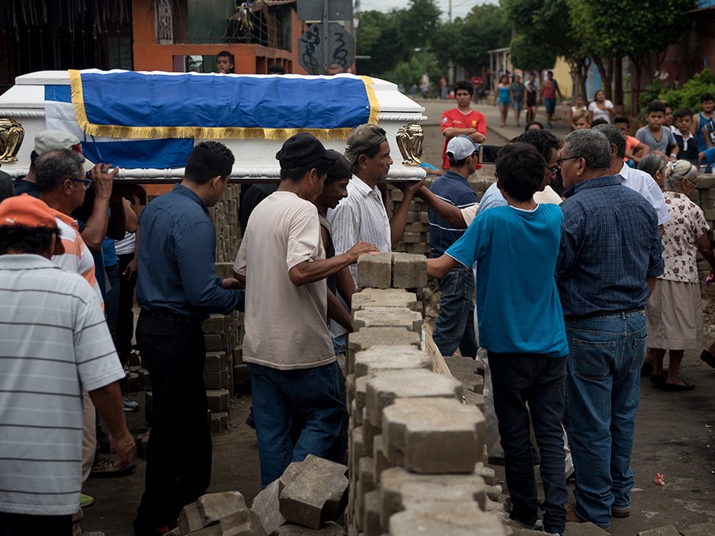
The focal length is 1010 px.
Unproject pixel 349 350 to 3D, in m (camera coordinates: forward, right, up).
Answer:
(4.19, -0.03, -0.34)

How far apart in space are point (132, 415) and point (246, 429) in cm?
83

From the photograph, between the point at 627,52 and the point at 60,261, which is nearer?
the point at 60,261

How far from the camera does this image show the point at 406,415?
2.55 m

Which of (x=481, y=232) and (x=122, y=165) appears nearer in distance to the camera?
(x=481, y=232)

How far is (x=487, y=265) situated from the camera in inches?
185

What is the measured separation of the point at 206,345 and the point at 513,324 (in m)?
2.83

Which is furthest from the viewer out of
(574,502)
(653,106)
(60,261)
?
(653,106)

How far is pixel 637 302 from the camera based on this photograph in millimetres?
5094

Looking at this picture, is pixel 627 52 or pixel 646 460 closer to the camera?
pixel 646 460

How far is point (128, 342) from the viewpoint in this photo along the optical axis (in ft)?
23.5

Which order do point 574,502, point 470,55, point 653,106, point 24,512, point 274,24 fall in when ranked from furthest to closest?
point 470,55, point 274,24, point 653,106, point 574,502, point 24,512

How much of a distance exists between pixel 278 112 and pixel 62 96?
1.24m

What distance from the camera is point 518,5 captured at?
35.4 meters

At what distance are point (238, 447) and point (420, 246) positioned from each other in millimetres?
5397

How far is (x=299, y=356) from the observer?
465cm

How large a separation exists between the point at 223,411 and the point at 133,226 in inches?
54.7

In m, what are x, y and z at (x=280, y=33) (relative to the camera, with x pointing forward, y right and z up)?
(28.87, -2.19, 6.71)

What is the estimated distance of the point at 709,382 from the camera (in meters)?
8.13

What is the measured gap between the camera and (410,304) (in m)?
4.35

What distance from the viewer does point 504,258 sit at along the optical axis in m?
4.63

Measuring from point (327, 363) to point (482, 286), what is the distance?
0.82 meters

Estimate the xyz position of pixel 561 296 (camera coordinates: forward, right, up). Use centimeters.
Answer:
(512, 104, -15)
